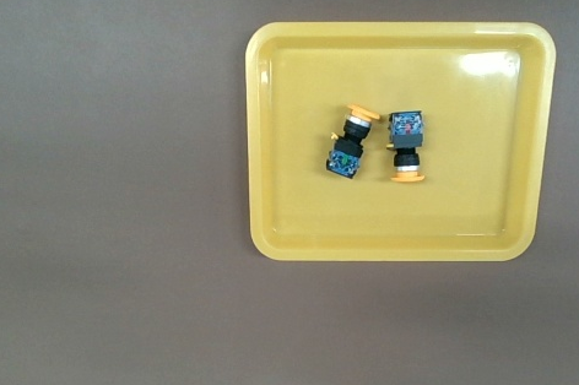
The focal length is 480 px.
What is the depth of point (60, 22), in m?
0.529
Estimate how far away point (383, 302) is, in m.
0.603
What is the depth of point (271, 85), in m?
0.542
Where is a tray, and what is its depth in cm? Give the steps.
Location: (487, 180)
Opposite edges: (248, 142), (546, 142)
Size in pixels = 546 - 248 = 298 px
Actual size ≈ 33.5 cm
Distance from the camera = focal length × actual size / size in pixels = 480 × 33.5 / 298 = 54.0 cm
